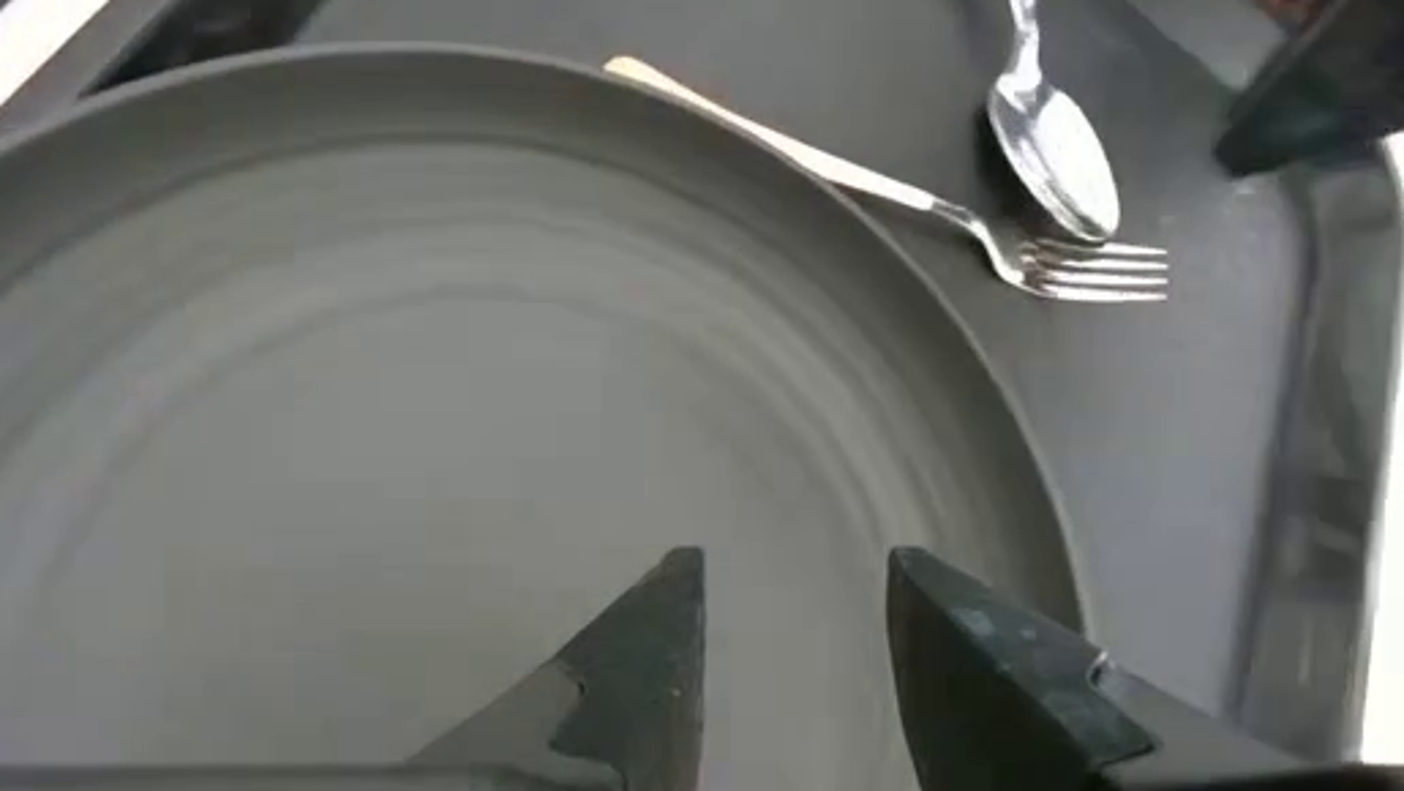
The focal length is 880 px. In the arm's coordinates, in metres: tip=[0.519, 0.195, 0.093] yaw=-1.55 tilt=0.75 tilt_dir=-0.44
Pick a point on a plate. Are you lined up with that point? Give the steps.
Plate: at (404, 424)
Where the gripper would land if lowered vertically: (610, 628)
Error right in the picture: about -0.046 m
Error up in the picture: about 0.041 m
Picture right, in the arm's axes = (cos(yaw), sin(yaw)) = (cos(-1.55), sin(-1.55)) = (0.021, -1.000)
Picture up, in the arm's axes = (-sin(yaw), cos(yaw)) = (1.000, 0.021)
Move = error right * picture right + error up * picture up = -0.046 * (0.021, -1.000) + 0.041 * (1.000, 0.021) = (0.040, 0.047) m
Goal = tip + move = (0.519, 0.195) + (0.040, 0.047) = (0.559, 0.242) m
Length of the move = sqrt(0.040^2 + 0.047^2) = 0.062 m
Lined up (within 0.02 m)? 0.062 >= 0.02, so no
